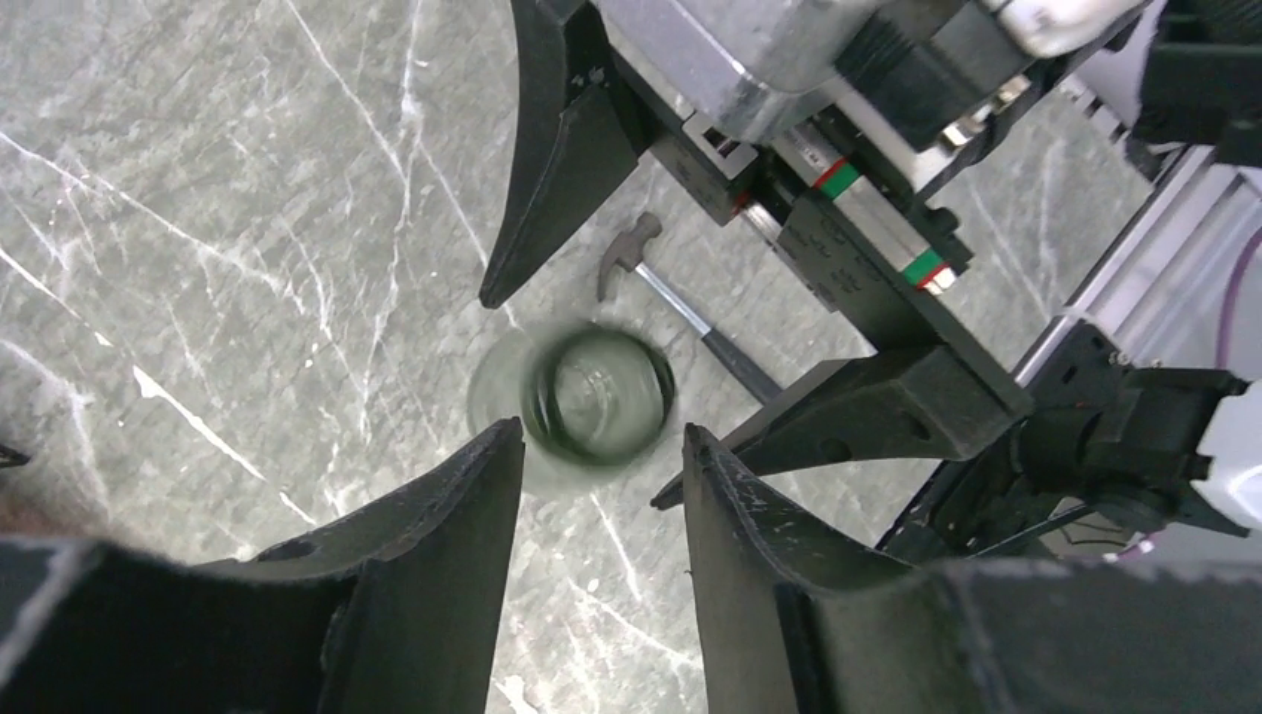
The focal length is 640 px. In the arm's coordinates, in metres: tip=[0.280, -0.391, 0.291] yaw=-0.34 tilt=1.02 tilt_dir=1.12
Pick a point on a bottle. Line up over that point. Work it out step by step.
Bottle: at (590, 363)
Spot straight below the gripper: (546, 437)
Offset right in the image ≈ 0.027 m
Offset up in the image ≈ 0.050 m
Image right, in the arm's axes = (cos(yaw), sin(yaw)) = (cos(-0.34), sin(-0.34)) = (0.943, -0.333)
Image up, in the arm's axes = (-sin(yaw), cos(yaw)) = (0.333, 0.943)
Move = offset right × image right + offset up × image up = 0.027 × (0.943, -0.333) + 0.050 × (0.333, 0.943) = (0.042, 0.038) m
Target = tip + move = (0.280, -0.391) + (0.042, 0.038) = (0.322, -0.353) m
Length of the move = √(0.042² + 0.038²) = 0.057 m
Already lined up (within 0.02 m)? 0.057 ≥ 0.02, so no
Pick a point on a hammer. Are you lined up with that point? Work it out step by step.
Hammer: at (624, 256)
Spot straight below the gripper: (546, 437)
Offset right in the image ≈ 0.046 m
Offset up in the image ≈ 0.118 m
Image right, in the arm's axes = (cos(yaw), sin(yaw)) = (cos(-0.34), sin(-0.34)) = (0.943, -0.333)
Image up, in the arm's axes = (-sin(yaw), cos(yaw)) = (0.333, 0.943)
Move = offset right × image right + offset up × image up = 0.046 × (0.943, -0.333) + 0.118 × (0.333, 0.943) = (0.083, 0.096) m
Target = tip + move = (0.280, -0.391) + (0.083, 0.096) = (0.363, -0.295) m
Length of the move = √(0.083² + 0.096²) = 0.127 m
Lined up (within 0.02 m)? 0.127 ≥ 0.02, so no
